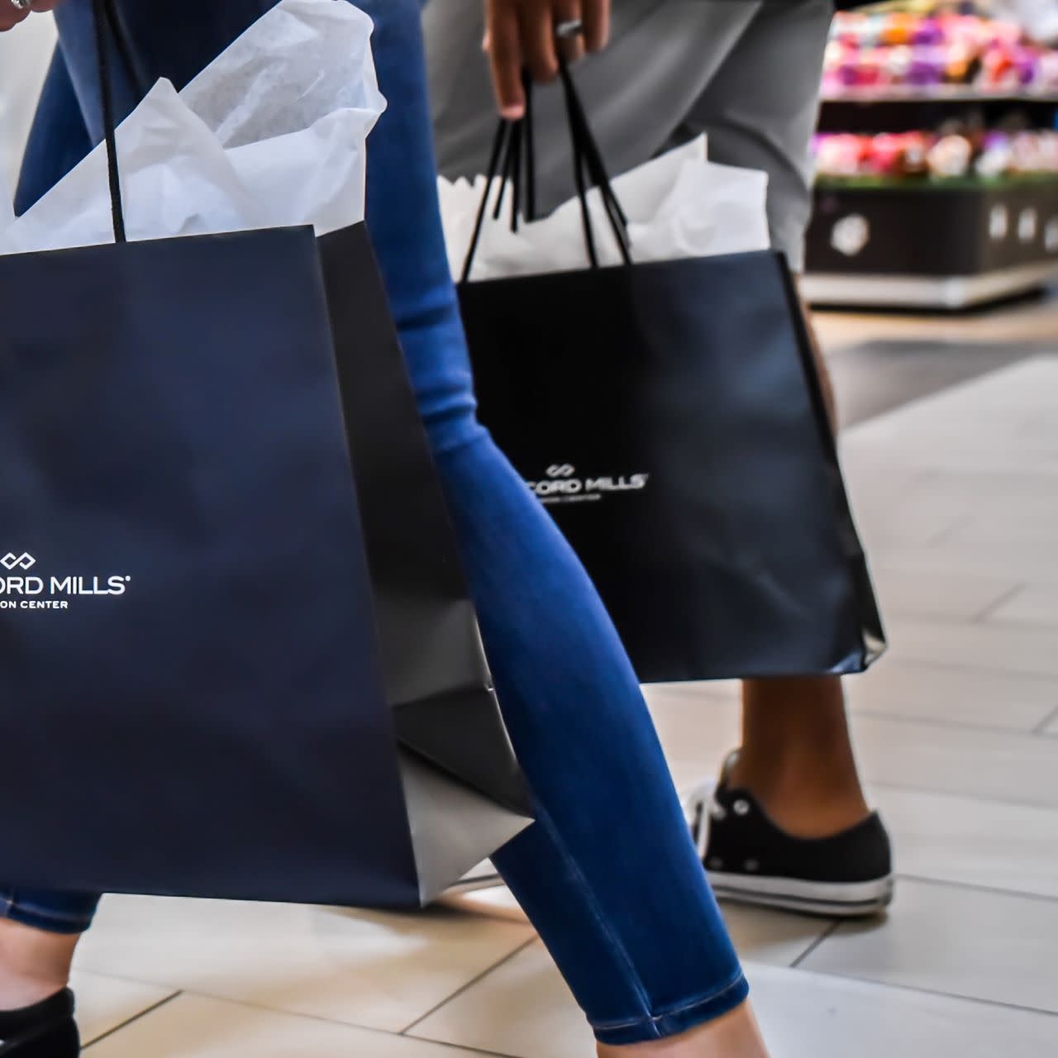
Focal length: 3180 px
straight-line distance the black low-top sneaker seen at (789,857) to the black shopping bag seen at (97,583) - 1.02 metres
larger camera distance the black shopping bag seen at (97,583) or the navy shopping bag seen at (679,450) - the navy shopping bag
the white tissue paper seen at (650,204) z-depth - 2.42 metres
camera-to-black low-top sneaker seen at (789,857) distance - 2.66 metres
